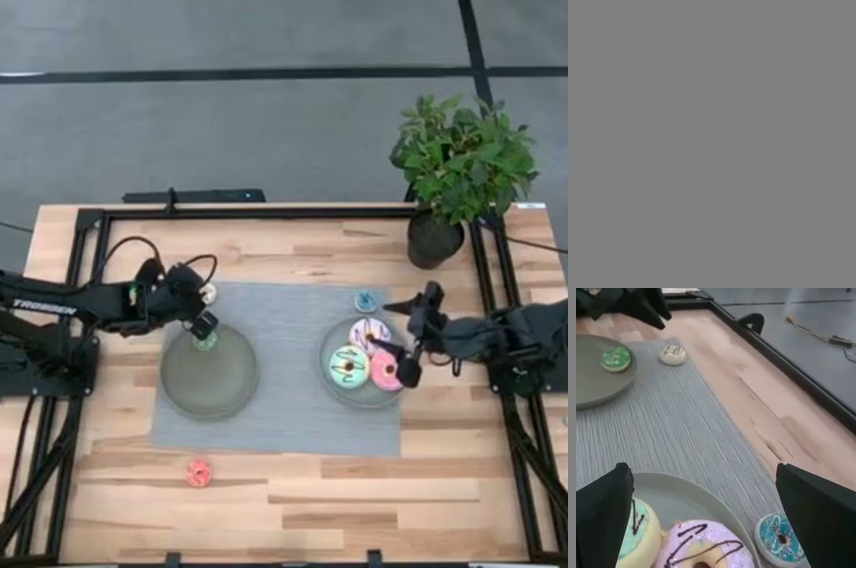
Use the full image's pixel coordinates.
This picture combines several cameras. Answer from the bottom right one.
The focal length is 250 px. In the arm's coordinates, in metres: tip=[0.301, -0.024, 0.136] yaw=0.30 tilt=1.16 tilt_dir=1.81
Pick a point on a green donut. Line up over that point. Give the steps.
Green donut: pixel (616, 359)
Where the gripper would land: (676, 563)
Gap right in the image: about -0.101 m
Gap up in the image: about 0.309 m
Image right, in the arm's axes = (cos(yaw), sin(yaw)) = (cos(0.30), sin(0.30)) = (0.955, 0.296)
Image up, in the arm's axes = (-sin(yaw), cos(yaw)) = (-0.296, 0.955)
Move = gap right * image right + gap up * image up = -0.101 * (0.955, 0.296) + 0.309 * (-0.296, 0.955) = (-0.188, 0.265) m
New position = tip + move = (0.301, -0.024) + (-0.188, 0.265) = (0.113, 0.241) m
Length of the move = sqrt((-0.188)^2 + 0.265^2) = 0.325 m
Lined up to begin with (within 0.02 m)? 0.325 >= 0.02, so no
